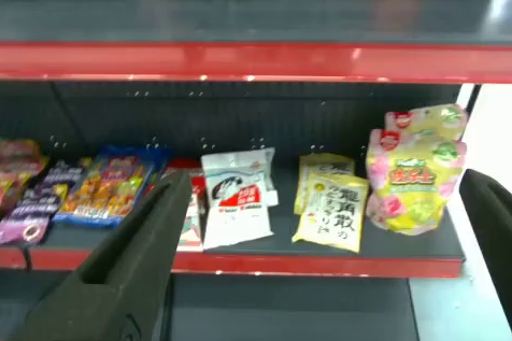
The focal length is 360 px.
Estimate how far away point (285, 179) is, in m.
0.847
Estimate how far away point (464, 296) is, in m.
1.229
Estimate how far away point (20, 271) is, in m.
1.148
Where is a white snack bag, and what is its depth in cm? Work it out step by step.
Position in the image: (237, 173)
Edge pixels: (209, 200), (270, 198)
Span in the image = √((270 - 209)² + (200 - 198)²) = 61 px
Actual span ≈ 12.9 cm
Depth = focal length × actual span / span in the image = 360 × 12.9 / 61 = 76.1 cm
